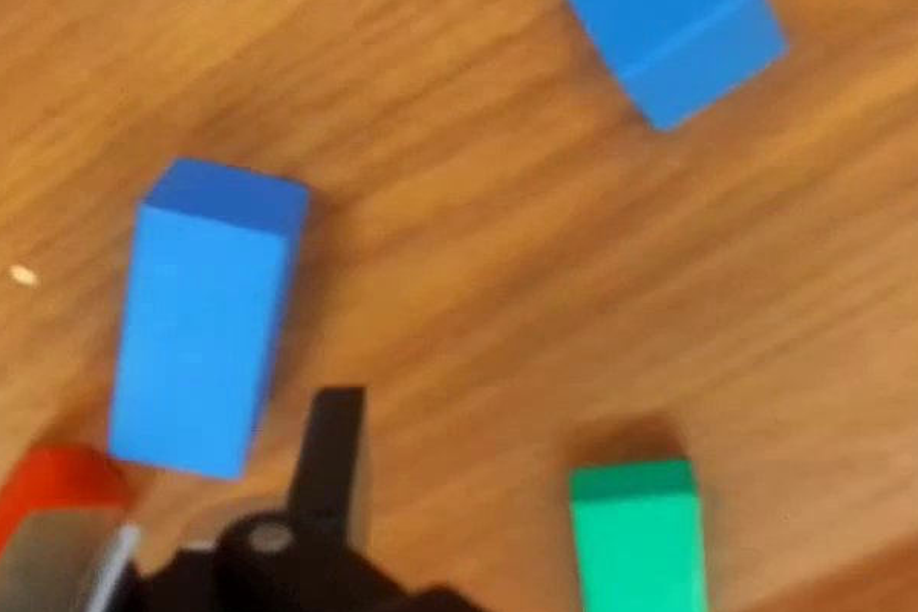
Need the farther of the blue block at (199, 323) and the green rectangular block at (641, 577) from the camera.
It would be the green rectangular block.
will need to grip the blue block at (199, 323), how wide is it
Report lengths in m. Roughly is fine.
Best guess: 0.03 m.
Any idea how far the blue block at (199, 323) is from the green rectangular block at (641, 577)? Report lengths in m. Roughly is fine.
roughly 0.12 m
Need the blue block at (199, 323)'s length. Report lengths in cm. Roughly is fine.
Looks like 6 cm.
